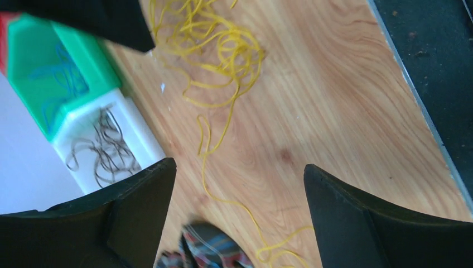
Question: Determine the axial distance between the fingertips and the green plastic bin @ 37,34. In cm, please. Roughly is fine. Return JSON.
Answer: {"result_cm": 21}

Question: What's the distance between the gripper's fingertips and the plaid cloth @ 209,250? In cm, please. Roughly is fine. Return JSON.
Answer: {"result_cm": 27}

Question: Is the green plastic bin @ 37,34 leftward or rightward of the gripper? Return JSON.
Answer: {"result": "left"}

